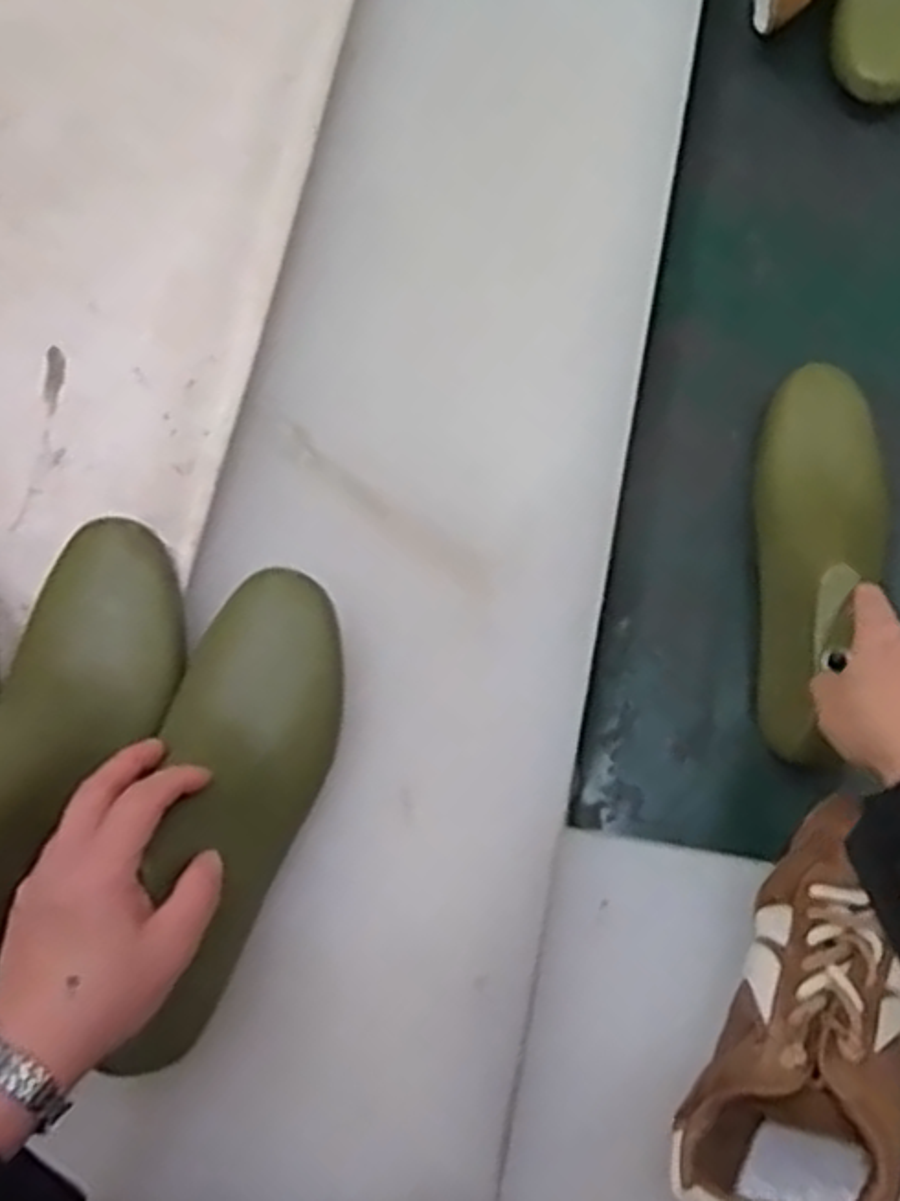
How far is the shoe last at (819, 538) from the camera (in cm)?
64.8
